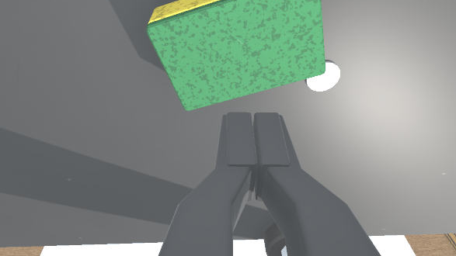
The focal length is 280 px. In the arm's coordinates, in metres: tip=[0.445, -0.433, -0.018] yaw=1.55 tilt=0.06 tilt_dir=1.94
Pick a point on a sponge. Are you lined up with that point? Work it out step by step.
Sponge: at (240, 38)
Spot straight below the gripper: (236, 55)
Error right in the image: about 0.002 m
Error up in the image: about 0.010 m
Image right, in the arm's axes = (cos(yaw), sin(yaw)) = (cos(1.55), sin(1.55)) = (0.021, 1.000)
Image up, in the arm's axes = (-sin(yaw), cos(yaw)) = (-1.000, 0.021)
Move = error right * image right + error up * image up = 0.002 * (0.021, 1.000) + 0.010 * (-1.000, 0.021) = (-0.010, 0.002) m
Target = tip + move = (0.445, -0.433) + (-0.010, 0.002) = (0.435, -0.431) m
Length of the move = sqrt((-0.010)^2 + 0.002^2) = 0.010 m
Lined up (within 0.02 m)? 0.010 < 0.02, so yes
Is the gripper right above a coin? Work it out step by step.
Coin: at (325, 78)
Spot straight below the gripper: (236, 55)
Error right in the image: about 0.069 m
Error up in the image: about -0.035 m
Image right, in the arm's axes = (cos(yaw), sin(yaw)) = (cos(1.55), sin(1.55)) = (0.021, 1.000)
Image up, in the arm's axes = (-sin(yaw), cos(yaw)) = (-1.000, 0.021)
Move = error right * image right + error up * image up = 0.069 * (0.021, 1.000) + (-0.035) * (-1.000, 0.021) = (0.036, 0.068) m
Target = tip + move = (0.445, -0.433) + (0.036, 0.068) = (0.481, -0.365) m
Length of the move = sqrt(0.036^2 + 0.068^2) = 0.077 m
Lined up (within 0.02 m)? 0.077 >= 0.02, so no
